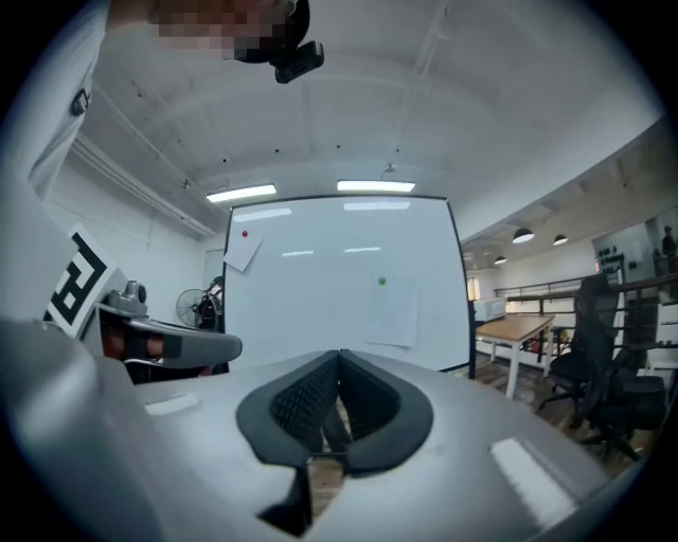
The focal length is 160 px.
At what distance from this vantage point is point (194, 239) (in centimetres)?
350.8

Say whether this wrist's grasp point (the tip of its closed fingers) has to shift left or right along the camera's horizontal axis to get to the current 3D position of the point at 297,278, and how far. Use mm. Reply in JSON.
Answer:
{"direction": "left", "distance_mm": 165}

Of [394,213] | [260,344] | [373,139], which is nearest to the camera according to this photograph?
[260,344]

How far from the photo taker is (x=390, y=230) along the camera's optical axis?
26.92 inches

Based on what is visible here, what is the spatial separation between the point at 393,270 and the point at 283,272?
45.8 centimetres

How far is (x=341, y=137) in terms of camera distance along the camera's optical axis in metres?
2.08

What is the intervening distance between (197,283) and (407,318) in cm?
495.6

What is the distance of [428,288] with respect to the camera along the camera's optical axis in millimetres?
634

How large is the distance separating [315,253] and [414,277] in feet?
1.42

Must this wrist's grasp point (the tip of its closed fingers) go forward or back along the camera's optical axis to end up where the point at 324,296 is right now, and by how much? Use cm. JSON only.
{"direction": "forward", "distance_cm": 51.8}

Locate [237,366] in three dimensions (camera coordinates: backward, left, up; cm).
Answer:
(-55.7, 43.5, -41.8)

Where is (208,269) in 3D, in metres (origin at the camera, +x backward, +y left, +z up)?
(-3.549, 3.475, 0.004)

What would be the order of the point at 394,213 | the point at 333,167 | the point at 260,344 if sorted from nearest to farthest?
the point at 260,344 → the point at 394,213 → the point at 333,167

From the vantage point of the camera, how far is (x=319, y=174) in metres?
2.80

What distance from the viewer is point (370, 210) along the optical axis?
701mm

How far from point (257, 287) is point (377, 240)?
546 mm

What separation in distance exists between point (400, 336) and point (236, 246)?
81.7cm

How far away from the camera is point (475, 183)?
7.963 ft

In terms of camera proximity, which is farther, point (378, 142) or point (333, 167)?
point (333, 167)

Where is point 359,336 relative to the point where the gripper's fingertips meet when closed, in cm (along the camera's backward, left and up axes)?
(-49.0, -8.6, -20.8)

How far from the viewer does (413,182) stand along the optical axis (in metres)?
2.19

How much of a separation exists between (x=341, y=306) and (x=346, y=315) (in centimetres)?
4.3

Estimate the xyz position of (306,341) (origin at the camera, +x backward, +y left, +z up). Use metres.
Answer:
(-0.589, 0.128, -0.282)

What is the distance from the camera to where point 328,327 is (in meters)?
0.60

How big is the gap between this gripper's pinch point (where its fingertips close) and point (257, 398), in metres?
0.06

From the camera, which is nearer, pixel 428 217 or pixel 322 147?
pixel 428 217

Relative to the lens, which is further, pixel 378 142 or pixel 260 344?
pixel 378 142
